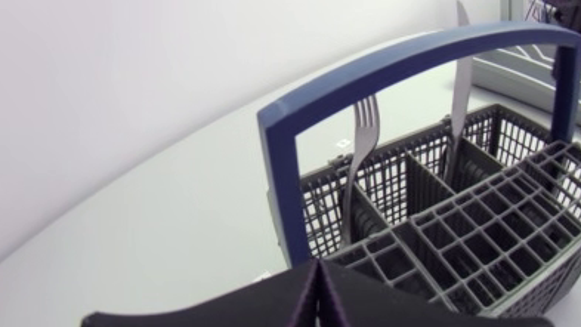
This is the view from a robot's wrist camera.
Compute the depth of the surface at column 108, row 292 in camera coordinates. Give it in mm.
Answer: 339 mm.
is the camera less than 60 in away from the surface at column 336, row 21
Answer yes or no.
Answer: Yes.
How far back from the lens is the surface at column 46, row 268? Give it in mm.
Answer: 396 mm.
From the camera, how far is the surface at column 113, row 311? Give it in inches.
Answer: 12 in.
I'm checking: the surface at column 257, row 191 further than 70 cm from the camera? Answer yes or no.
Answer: No.
